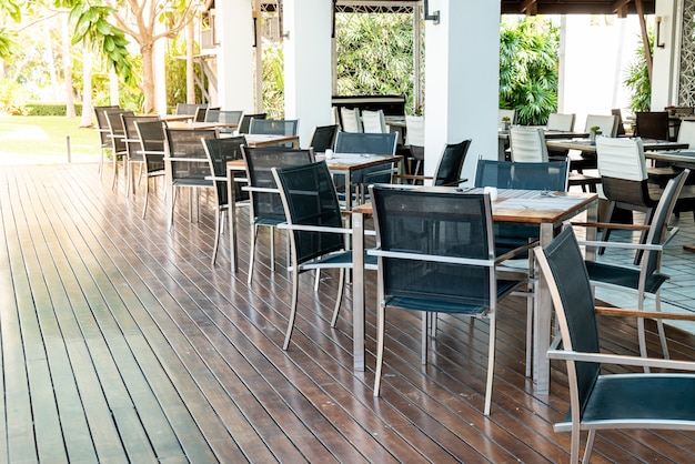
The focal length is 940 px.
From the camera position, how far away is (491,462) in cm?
336

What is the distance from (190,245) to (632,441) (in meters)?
4.92

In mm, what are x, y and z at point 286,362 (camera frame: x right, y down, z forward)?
(-296, 637, 4590)

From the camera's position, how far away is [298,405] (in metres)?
3.98

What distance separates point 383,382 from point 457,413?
0.49 meters

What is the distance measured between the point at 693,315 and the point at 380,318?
1.45m

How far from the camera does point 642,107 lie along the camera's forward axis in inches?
734

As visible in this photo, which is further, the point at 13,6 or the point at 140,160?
the point at 140,160

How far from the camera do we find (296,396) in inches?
161

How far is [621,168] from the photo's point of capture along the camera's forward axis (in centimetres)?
655

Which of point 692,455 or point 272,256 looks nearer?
point 692,455

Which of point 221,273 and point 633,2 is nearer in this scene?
point 221,273

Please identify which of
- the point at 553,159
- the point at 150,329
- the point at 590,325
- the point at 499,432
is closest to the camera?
the point at 590,325

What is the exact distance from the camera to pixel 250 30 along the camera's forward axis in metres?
14.1

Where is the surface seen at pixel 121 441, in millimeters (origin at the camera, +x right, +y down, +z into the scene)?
(-871, 807, 3625)

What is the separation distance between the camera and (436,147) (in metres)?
7.57

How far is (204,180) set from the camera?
316 inches

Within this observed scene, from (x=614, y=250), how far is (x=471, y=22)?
2.09m

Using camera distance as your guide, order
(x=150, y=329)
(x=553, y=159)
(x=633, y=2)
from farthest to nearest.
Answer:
(x=633, y=2)
(x=553, y=159)
(x=150, y=329)

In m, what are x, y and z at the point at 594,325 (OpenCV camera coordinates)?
(0.80, 0.30, 3.03)

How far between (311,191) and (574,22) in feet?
60.9

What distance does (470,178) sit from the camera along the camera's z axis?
24.7 feet

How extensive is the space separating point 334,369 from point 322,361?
14 centimetres
